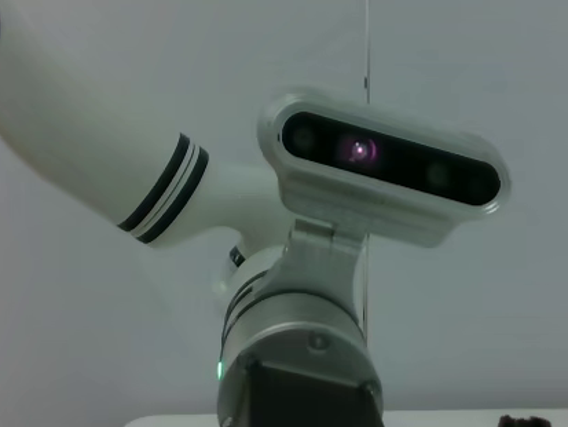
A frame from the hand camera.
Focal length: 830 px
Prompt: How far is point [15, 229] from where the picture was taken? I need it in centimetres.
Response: 71.0cm or so.

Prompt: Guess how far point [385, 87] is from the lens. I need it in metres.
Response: Approximately 0.706m.

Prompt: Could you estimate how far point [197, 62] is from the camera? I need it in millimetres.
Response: The camera is 692mm from point [197, 62].

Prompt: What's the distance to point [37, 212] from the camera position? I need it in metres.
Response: It's roughly 0.709m from the lens.

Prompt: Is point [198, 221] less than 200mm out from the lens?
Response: No

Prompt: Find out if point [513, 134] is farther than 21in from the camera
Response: Yes

